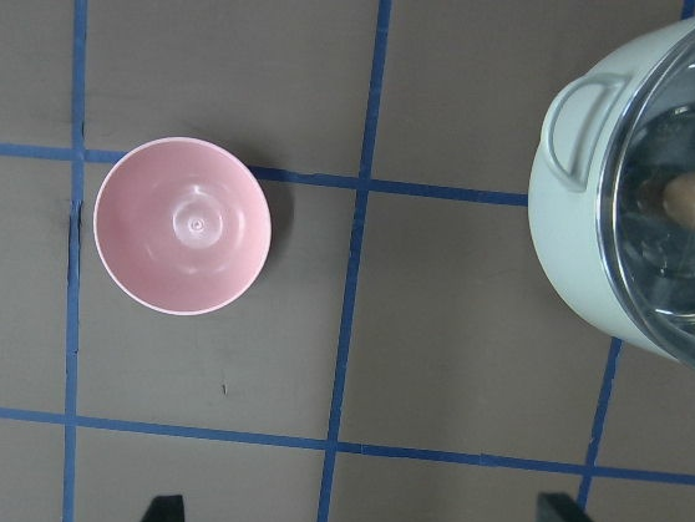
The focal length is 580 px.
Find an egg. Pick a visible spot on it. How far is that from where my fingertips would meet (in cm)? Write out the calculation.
Where the fingertips would meet: at (356, 507), depth ≈ 16.0 cm
Egg: at (686, 189), depth ≈ 42.4 cm
Ahead = object depth − fingertip depth = 42.4 − 16.0 = 26.4 cm
Right of the fingertips ≈ 26.3 cm
Down from the fingertips ≈ -13.8 cm
Total distance = √(ahead² + right² + down²) = √(26.4² + 26.3² + (-13.8)²) = 39.7 cm
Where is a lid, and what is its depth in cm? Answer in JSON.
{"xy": [653, 187], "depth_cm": 43.4}
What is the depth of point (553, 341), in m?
0.507
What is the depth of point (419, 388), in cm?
51.7
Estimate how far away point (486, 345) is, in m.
0.508
